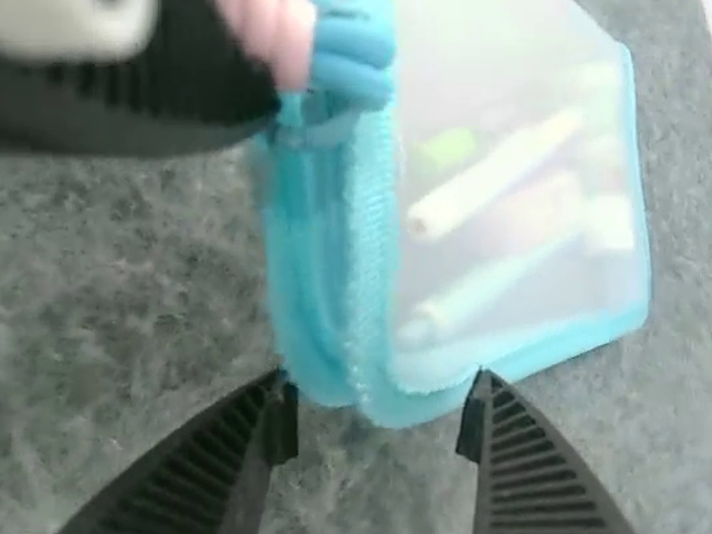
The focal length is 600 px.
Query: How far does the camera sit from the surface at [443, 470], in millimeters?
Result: 211 millimeters
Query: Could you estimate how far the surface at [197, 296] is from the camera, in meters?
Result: 0.170 meters
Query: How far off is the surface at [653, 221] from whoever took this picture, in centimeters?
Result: 30.8 centimeters
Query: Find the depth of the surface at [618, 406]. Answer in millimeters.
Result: 273 millimeters
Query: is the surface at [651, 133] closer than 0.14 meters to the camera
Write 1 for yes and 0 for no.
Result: 0
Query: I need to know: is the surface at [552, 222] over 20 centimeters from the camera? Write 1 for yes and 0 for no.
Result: 1
